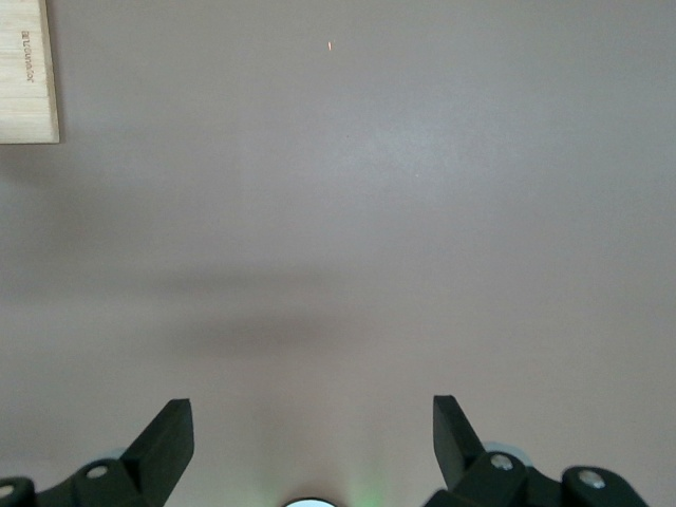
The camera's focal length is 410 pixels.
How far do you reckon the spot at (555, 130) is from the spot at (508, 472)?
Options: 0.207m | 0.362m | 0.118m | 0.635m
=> 0.635m
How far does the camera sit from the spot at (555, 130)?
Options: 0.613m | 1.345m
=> 0.613m
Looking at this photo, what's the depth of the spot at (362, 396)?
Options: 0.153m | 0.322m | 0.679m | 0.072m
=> 0.679m
